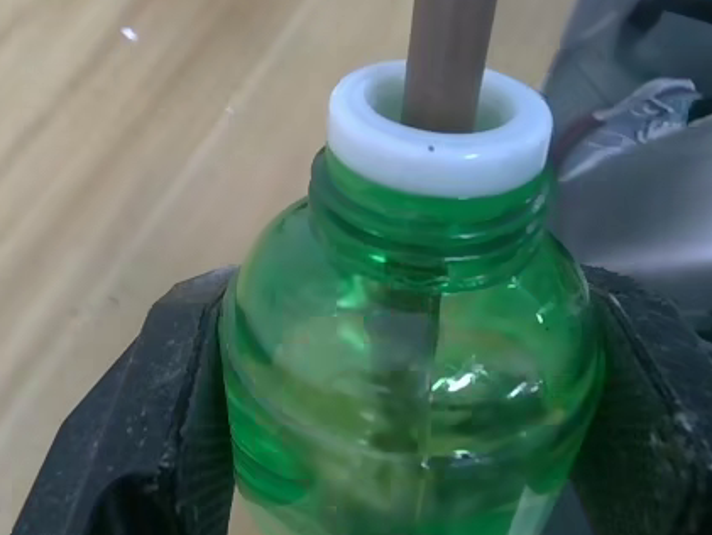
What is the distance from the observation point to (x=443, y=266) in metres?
0.064

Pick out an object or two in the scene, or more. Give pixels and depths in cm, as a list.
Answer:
- green liquid bottle [413, 390]: 6.5 cm

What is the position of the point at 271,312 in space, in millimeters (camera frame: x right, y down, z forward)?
(-9, 4, 70)

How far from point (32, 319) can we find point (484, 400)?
0.151 metres

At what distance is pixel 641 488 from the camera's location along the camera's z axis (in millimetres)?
69

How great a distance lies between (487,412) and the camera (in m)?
0.066

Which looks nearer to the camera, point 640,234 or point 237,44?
point 237,44

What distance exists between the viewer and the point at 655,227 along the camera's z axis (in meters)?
0.317

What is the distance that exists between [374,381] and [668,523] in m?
0.031

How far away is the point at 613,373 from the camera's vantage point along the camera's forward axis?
0.245 ft

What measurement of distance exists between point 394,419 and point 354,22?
0.212 metres

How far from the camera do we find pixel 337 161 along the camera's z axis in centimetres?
6.4

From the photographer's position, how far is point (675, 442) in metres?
0.063

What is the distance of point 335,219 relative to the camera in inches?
2.56

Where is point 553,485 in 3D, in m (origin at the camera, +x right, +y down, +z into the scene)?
(0.021, 0.024, 0.075)

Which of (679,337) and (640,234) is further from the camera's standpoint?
(640,234)

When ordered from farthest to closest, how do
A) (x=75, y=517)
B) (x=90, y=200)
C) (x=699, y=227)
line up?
(x=699, y=227), (x=90, y=200), (x=75, y=517)
